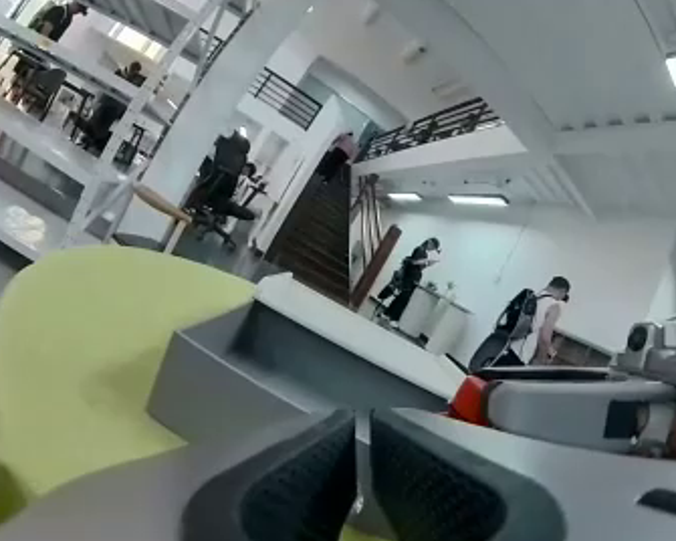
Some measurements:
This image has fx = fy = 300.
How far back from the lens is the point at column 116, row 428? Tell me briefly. Close to 0.13 metres.
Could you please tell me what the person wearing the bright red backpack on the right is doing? The backpack on the person at the right is black, not bright red, and they appear to be walking or standing with their head lowered.
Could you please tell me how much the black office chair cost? Can't tell from the photo.
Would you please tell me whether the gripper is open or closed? The gripper appears to be closed, as its two black fingertips are nearly touching.
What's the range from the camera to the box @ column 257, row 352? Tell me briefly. About 0.28 metres.
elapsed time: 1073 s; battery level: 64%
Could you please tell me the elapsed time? The elapsed time is 1073 s.
